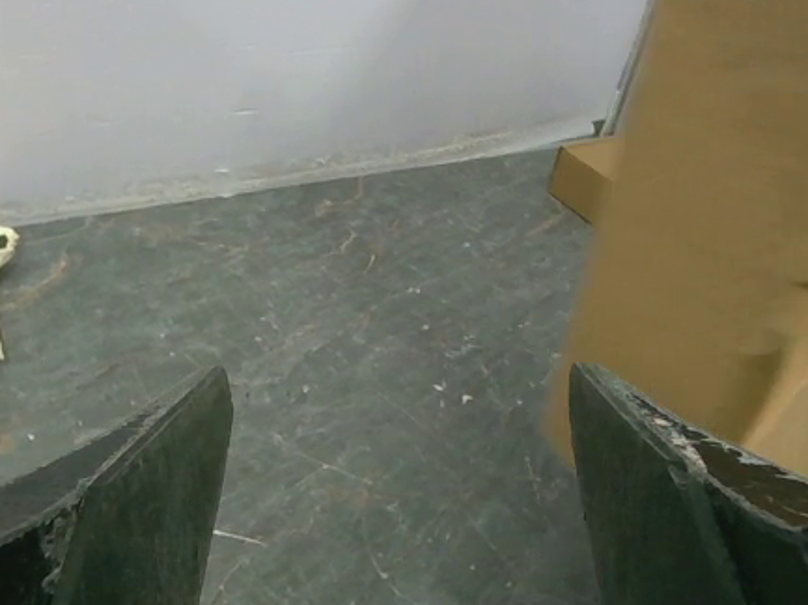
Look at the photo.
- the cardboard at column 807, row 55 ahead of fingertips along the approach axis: 10.5 cm
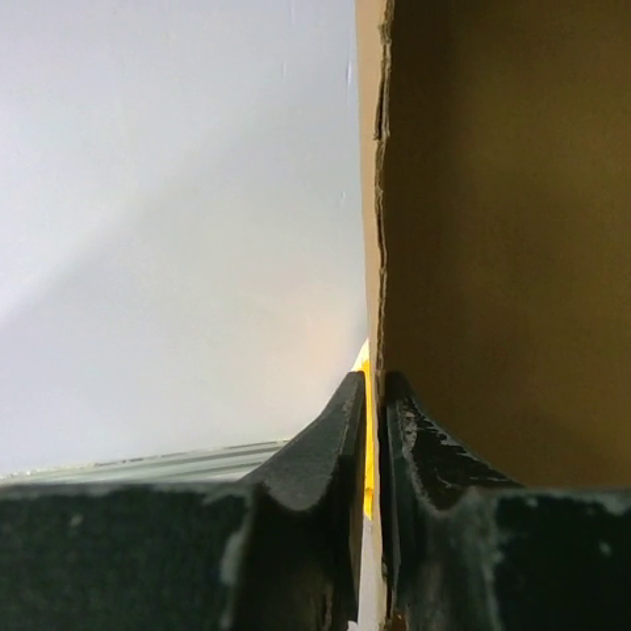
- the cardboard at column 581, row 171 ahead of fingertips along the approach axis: 8.3 cm
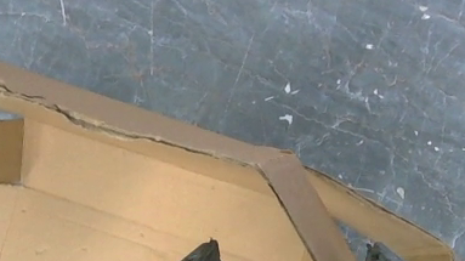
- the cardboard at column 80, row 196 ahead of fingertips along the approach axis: 17.6 cm
